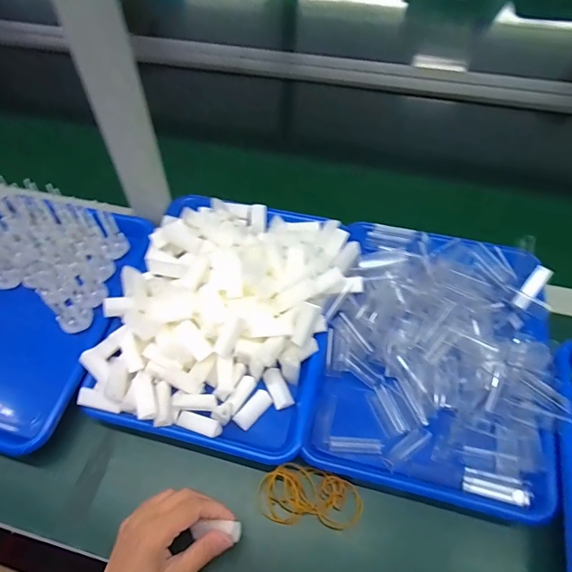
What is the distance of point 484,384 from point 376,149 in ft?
2.987

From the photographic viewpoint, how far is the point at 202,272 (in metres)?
0.461

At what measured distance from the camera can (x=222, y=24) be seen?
1544 millimetres

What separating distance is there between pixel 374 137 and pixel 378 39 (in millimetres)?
314

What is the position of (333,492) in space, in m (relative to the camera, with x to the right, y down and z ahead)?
(0.046, 0.207, 0.386)

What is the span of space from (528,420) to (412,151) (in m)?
0.903

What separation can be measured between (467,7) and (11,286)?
1.350m

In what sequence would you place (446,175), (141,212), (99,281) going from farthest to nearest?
(446,175) > (141,212) > (99,281)

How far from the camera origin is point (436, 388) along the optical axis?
1.433 ft

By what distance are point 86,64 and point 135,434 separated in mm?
372

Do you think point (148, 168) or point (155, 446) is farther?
point (148, 168)

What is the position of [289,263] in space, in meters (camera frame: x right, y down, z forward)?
(0.002, -0.021, 0.472)

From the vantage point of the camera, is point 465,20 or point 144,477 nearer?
point 144,477

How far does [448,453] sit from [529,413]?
95mm

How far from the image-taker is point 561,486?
38.3 cm

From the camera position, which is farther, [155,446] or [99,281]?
[99,281]

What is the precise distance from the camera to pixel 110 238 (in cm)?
54.3

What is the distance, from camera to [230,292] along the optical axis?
0.449 m

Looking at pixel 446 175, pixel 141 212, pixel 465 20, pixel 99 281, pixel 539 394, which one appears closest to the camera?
pixel 539 394

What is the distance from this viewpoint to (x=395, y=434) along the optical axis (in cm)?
42.0

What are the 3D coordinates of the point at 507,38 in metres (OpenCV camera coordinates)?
(0.602, -0.664, 1.298)

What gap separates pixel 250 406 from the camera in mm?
428

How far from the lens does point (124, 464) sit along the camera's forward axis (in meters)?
0.399
